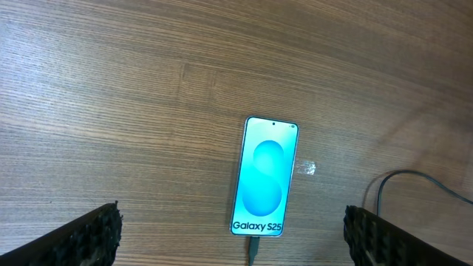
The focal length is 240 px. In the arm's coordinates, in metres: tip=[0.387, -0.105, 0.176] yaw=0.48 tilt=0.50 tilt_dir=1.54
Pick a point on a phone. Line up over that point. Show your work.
Phone: at (270, 135)
Where the gripper would land: (193, 157)
Offset right in the picture ~ 0.091 m
Offset up in the picture ~ 0.026 m
Picture right, in the arm's axes = (cos(yaw), sin(yaw)) = (cos(0.48), sin(0.48)) = (0.887, 0.462)
Picture up, in the arm's axes = (-sin(yaw), cos(yaw)) = (-0.462, 0.887)
Move = offset right * picture right + offset up * picture up = 0.091 * (0.887, 0.462) + 0.026 * (-0.462, 0.887) = (0.069, 0.065) m
Target = tip + move = (0.387, -0.105) + (0.069, 0.065) = (0.456, -0.040) m
Length of the move = sqrt(0.069**2 + 0.065**2) = 0.095 m
Lined up already (within 0.02 m)? 0.095 >= 0.02, so no
